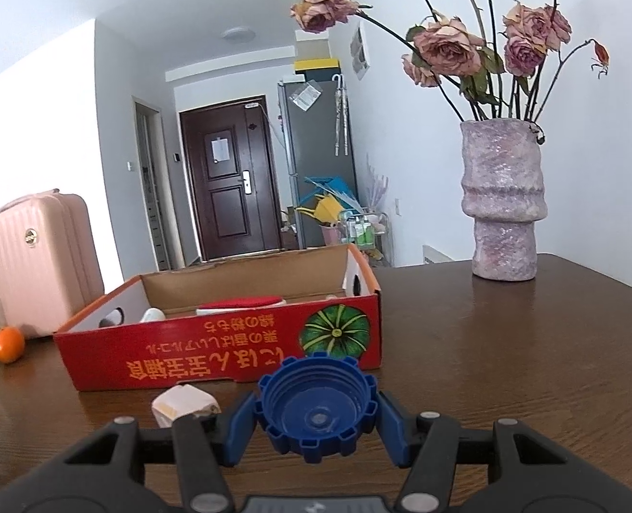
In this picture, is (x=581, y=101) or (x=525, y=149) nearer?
(x=525, y=149)

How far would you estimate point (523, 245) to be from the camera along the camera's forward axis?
18.37 inches

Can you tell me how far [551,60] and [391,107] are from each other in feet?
4.06

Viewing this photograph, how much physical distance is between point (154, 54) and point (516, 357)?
4.40 meters

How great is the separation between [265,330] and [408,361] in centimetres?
13.1

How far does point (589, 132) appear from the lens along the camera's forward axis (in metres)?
0.46

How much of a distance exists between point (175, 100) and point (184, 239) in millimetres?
1979

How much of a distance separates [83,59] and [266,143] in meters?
2.71

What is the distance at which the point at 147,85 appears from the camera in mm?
3413

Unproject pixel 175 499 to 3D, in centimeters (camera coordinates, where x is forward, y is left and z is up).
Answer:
(16.8, 8.7, -14.4)

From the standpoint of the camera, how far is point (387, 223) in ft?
6.75

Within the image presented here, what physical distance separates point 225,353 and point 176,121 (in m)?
4.86

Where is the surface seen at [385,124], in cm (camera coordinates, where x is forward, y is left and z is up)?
(185.9, -37.2, 73.7)

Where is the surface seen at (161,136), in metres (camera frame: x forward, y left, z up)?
(3.793, 1.794, 1.467)

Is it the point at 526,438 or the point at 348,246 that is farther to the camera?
the point at 348,246

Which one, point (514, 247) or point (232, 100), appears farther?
point (232, 100)

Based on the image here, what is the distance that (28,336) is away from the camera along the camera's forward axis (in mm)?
462

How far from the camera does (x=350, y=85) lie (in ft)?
8.39

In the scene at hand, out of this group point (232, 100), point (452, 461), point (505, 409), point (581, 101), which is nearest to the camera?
point (452, 461)

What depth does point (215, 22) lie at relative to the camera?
2.96 m

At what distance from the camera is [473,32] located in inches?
30.44

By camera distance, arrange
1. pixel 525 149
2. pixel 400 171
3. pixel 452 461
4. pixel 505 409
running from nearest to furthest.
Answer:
pixel 452 461 → pixel 505 409 → pixel 525 149 → pixel 400 171

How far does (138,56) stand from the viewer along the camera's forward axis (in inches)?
121.57
